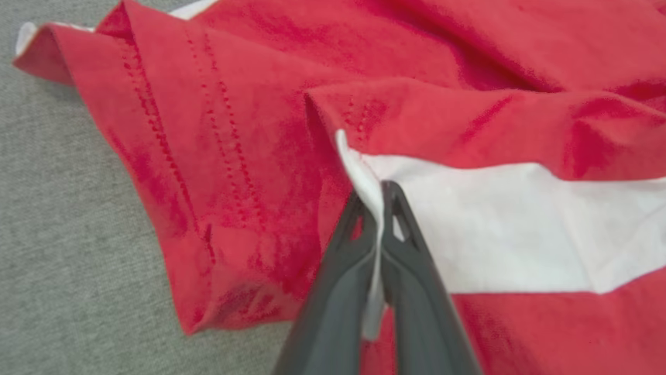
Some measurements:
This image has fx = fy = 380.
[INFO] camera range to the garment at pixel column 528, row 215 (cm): 11.5
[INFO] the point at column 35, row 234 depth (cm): 11.5
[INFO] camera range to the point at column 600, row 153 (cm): 11.9
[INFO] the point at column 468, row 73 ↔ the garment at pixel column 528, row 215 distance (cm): 6.1
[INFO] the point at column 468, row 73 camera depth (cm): 14.3
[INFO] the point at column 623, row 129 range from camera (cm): 12.0
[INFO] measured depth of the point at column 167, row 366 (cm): 10.8
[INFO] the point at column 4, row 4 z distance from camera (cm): 14.2
